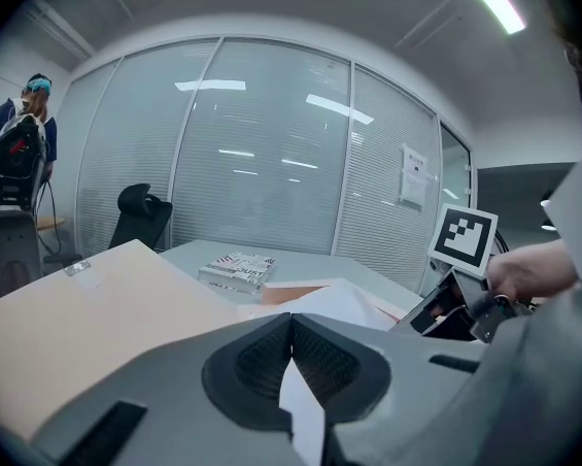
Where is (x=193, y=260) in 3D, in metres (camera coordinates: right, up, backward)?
(-0.366, -0.100, -0.518)

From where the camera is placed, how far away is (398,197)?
1.08m

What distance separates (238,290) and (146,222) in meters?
0.70

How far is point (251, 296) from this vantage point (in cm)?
35.9

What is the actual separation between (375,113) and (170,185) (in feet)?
5.09

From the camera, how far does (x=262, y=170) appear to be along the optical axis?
88.8cm

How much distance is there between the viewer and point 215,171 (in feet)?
2.76

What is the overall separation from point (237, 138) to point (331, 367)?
1.06 metres

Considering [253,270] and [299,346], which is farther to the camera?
[253,270]

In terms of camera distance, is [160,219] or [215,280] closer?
[215,280]

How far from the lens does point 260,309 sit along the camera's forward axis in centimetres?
30.4

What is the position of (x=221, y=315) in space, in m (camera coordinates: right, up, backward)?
(-0.114, -0.137, -0.225)

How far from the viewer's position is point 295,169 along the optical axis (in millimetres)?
920

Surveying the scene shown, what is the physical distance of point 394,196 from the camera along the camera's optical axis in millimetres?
1074

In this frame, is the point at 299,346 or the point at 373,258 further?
the point at 373,258

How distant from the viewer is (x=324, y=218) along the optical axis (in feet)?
3.25

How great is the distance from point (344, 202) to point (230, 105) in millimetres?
979
